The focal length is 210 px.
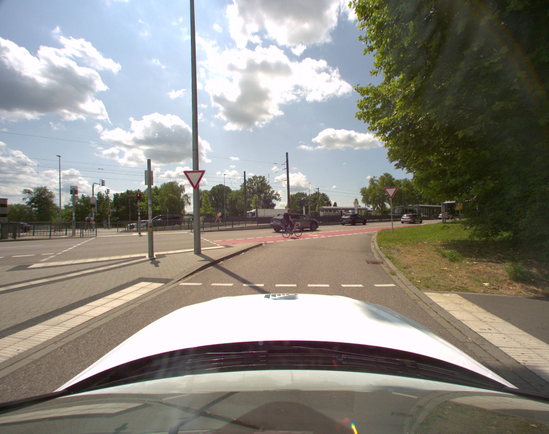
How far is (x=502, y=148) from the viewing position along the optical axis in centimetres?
589

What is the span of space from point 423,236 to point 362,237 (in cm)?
357

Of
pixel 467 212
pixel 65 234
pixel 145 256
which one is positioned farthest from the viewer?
pixel 65 234

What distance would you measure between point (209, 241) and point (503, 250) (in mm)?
12257

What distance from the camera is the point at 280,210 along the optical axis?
5201 cm

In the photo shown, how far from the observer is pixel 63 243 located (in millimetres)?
11470

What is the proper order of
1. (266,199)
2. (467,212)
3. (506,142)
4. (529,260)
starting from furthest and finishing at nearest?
(266,199)
(467,212)
(506,142)
(529,260)

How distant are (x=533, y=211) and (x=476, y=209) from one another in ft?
7.16

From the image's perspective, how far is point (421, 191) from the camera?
29.8 feet

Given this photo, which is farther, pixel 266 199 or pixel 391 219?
pixel 266 199

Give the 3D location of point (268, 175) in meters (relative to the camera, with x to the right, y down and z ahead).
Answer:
(-1.31, -5.46, 28.52)

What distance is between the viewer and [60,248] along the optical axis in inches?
378

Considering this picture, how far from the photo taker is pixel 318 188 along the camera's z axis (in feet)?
90.8

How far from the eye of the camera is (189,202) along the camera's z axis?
235ft

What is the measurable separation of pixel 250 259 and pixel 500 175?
8.59 meters

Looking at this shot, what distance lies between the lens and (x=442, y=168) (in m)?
7.88

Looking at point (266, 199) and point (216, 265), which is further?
point (266, 199)

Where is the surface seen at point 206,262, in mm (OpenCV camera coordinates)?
(-2280, 1460, 6541)

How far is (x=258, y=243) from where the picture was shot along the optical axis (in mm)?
10300

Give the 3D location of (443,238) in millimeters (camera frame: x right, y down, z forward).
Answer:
(7607, 1027, 9461)

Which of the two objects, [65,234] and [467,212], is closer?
[467,212]

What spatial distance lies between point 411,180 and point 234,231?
15012mm

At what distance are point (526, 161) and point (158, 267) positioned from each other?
1081 centimetres
